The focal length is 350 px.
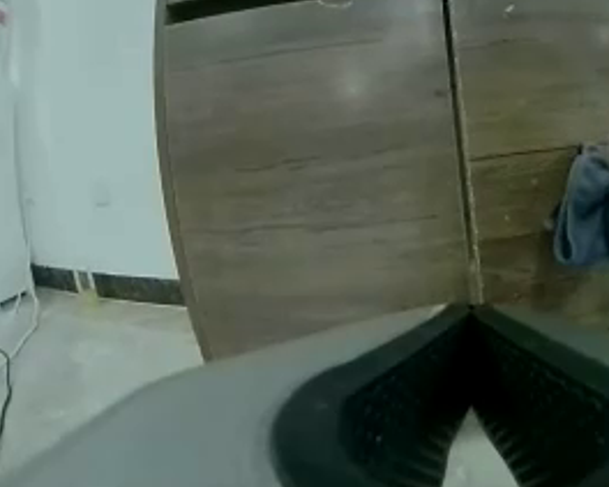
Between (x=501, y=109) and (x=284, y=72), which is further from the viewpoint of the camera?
(x=284, y=72)

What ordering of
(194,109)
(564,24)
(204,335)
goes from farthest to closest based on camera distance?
(204,335) → (194,109) → (564,24)

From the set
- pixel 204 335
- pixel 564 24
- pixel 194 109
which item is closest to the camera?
pixel 564 24

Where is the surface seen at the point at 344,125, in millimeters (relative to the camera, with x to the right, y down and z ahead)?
(40, -129, 378)

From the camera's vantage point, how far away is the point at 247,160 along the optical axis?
0.428m

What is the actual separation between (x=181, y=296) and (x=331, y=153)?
99.8cm

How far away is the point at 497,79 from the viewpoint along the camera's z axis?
303mm

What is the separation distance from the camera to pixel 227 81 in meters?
0.409

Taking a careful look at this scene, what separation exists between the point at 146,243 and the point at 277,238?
0.944 metres

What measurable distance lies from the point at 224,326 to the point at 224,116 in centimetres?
27.1

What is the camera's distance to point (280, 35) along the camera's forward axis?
37.3 cm

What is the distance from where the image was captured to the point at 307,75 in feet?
1.229

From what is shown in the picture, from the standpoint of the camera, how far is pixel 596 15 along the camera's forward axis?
0.763 ft

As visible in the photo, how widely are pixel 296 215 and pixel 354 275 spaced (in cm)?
9.7

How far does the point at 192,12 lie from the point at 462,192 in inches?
15.95

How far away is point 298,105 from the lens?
1.274 feet

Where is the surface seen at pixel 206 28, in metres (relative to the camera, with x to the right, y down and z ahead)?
(-0.140, -0.249, 0.401)

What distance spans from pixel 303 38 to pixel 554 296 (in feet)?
1.423

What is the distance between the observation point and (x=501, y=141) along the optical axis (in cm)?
32.3

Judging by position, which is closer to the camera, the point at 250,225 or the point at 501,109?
the point at 501,109

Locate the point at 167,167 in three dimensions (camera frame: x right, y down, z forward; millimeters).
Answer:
(-179, -88, 468)

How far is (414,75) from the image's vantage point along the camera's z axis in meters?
0.335

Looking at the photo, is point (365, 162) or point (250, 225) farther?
point (250, 225)
